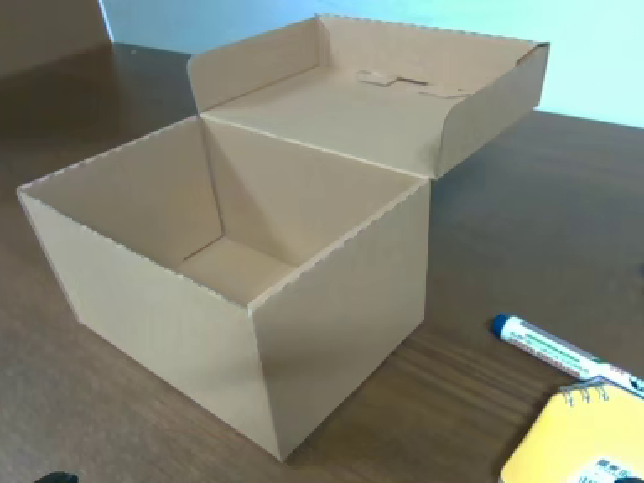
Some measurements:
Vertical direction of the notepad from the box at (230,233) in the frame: down
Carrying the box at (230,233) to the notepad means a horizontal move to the right in the frame.
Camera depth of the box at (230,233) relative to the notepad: farther.
